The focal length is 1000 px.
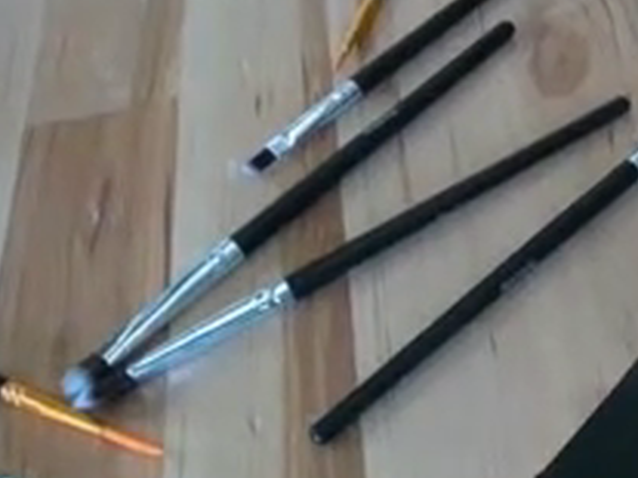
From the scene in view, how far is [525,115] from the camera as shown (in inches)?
10.77

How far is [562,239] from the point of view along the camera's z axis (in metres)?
0.242

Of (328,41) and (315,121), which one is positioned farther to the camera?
(328,41)

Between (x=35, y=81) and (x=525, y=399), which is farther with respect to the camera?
(x=35, y=81)

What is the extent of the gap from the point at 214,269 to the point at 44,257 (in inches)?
1.86

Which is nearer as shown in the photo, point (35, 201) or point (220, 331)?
point (220, 331)

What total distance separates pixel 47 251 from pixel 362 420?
0.101 metres

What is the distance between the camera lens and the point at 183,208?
28.1cm

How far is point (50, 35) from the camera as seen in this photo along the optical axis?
0.336 metres

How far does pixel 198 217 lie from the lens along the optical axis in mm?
278

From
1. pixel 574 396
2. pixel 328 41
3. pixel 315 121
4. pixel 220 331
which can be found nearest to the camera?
pixel 574 396

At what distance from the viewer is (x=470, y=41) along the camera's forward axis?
0.296m

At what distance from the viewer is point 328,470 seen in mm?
225

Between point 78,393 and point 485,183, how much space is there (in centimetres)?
10.8

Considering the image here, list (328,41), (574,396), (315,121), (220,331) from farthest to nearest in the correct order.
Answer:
1. (328,41)
2. (315,121)
3. (220,331)
4. (574,396)

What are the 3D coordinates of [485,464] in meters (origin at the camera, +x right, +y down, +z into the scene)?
(0.036, 0.049, 0.215)

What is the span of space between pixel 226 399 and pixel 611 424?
0.541 feet

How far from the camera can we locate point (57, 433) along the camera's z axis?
248 mm

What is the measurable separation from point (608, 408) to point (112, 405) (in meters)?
0.177

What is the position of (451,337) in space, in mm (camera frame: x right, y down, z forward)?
(31, 23, 235)

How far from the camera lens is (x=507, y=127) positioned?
0.272 metres

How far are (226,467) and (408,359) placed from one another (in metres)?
0.046

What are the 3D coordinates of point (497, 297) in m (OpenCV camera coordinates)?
(0.043, 0.014, 0.238)
